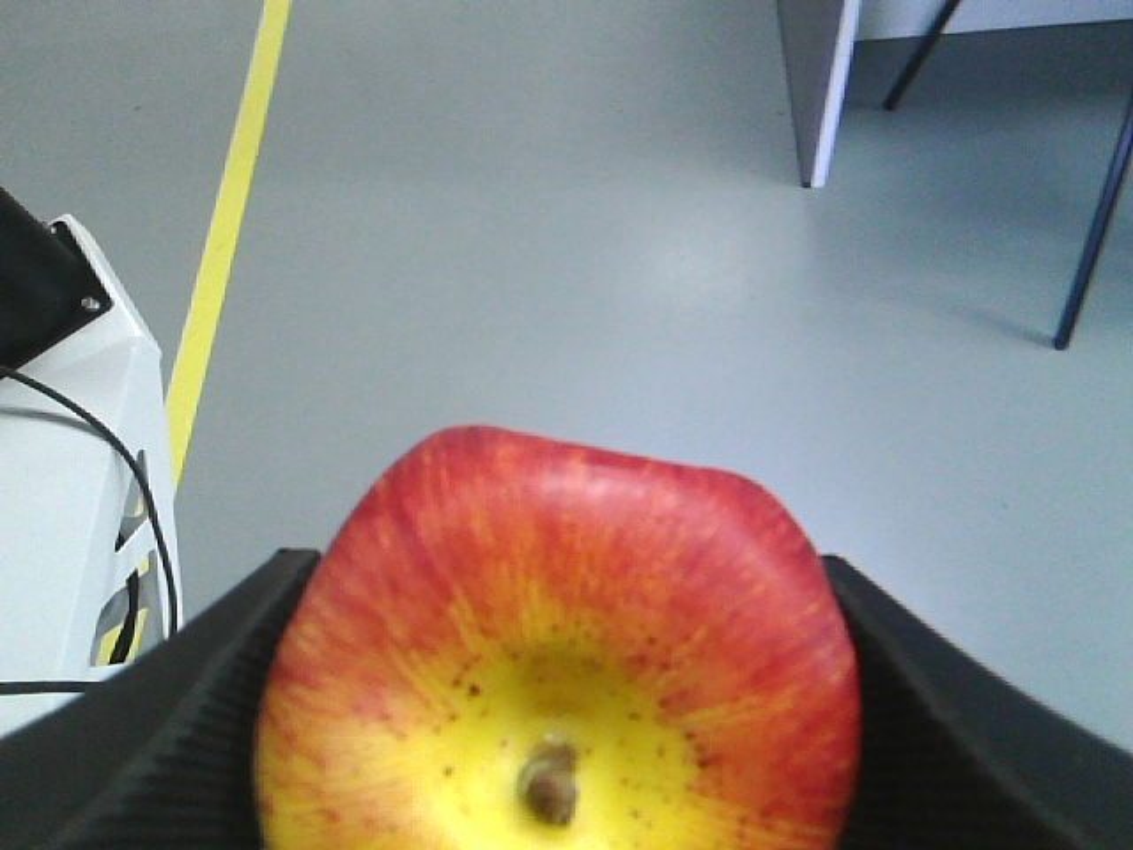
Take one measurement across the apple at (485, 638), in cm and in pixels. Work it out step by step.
True span ≈ 6.2 cm
Opposite edges: (282, 638), (848, 638)
Span in pixels = 848 - 282 = 566 px
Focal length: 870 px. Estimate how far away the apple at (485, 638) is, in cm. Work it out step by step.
Distance from the camera = focal length * true span / span in pixels = 870 * 6.2 / 566 = 9.5 cm
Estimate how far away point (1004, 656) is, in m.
1.094
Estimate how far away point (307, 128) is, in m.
1.637
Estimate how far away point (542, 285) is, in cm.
142.7
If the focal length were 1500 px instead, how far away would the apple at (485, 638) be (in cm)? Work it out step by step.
Distance from the camera = focal length * true span / span in pixels = 1500 * 6.2 / 566 = 16.4 cm
